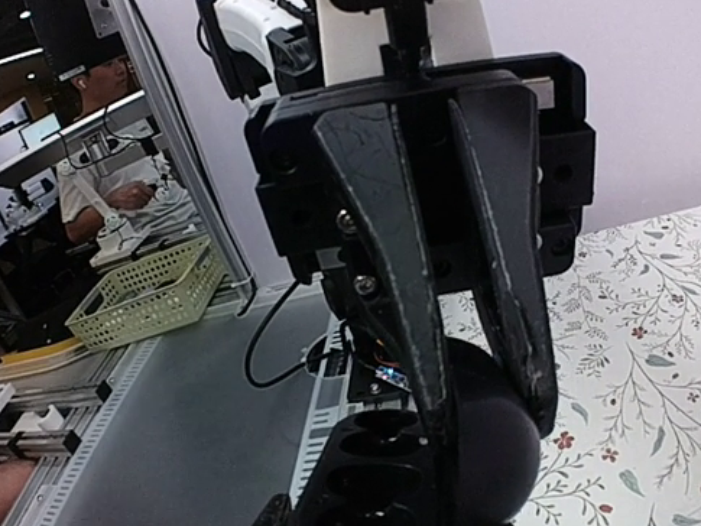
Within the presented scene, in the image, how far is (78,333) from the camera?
846mm

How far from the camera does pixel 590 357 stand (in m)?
0.466

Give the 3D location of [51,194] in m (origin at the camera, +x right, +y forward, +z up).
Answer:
(-2.474, 3.538, 0.560)

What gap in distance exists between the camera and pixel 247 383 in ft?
2.086

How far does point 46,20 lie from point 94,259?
2.497 ft

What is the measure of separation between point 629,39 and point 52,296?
3.965 meters

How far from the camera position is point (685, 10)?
529mm

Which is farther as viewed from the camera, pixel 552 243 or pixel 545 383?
pixel 552 243

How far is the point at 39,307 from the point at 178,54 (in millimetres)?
3440

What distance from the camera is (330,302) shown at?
576mm

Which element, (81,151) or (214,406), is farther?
(81,151)

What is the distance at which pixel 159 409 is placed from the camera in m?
0.643

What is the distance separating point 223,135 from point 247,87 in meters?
0.269

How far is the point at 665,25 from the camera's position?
0.546m

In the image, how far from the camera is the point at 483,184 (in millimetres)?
100

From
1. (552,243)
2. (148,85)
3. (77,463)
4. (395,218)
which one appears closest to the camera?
(395,218)

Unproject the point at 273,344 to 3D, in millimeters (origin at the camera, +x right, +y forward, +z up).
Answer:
(-110, 695, -117)

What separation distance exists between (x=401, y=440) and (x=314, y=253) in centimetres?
8.2

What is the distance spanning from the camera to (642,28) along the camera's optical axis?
1.823ft

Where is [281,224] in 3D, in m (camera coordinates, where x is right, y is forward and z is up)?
(-0.022, 0.156, 0.012)

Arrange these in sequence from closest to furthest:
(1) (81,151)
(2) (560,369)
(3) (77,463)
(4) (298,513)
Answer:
(4) (298,513)
(2) (560,369)
(3) (77,463)
(1) (81,151)

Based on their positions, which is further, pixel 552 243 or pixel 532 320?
pixel 552 243

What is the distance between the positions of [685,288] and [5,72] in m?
5.538
